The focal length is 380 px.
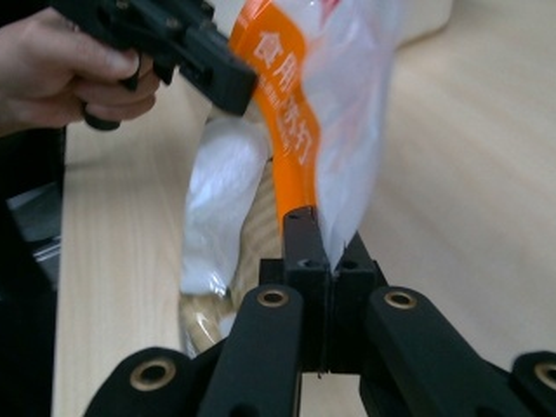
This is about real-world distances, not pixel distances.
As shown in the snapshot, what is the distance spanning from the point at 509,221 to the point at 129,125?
1.101ft

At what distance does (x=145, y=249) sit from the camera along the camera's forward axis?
252 millimetres

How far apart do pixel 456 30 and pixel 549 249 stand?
0.847 ft

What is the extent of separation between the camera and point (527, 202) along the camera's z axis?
0.21m

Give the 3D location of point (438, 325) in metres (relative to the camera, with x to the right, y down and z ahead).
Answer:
(0.027, 0.019, 0.062)

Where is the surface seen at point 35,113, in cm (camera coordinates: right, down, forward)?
(-16.3, -6.4, 25.0)

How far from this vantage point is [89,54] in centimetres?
19.6

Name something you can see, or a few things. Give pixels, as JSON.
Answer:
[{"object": "bag", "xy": [317, 96]}]

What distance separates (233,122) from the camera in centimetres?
17.4

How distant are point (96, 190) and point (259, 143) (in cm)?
20.4

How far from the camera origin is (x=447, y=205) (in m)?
0.22

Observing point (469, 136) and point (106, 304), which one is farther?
point (469, 136)

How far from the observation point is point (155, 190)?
294 mm

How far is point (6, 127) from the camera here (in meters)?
0.27

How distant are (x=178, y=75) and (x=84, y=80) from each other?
0.21 meters

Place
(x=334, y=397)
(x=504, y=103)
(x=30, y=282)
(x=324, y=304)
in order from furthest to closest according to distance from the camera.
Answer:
(x=30, y=282), (x=504, y=103), (x=334, y=397), (x=324, y=304)

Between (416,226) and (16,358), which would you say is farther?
(16,358)

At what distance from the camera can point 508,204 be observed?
8.34 inches
